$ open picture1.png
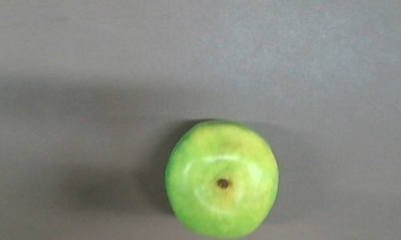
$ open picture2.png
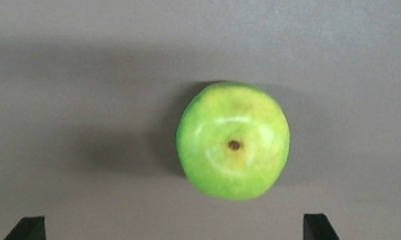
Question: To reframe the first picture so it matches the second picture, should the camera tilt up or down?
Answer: Down

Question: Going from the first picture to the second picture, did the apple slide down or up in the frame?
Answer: Up

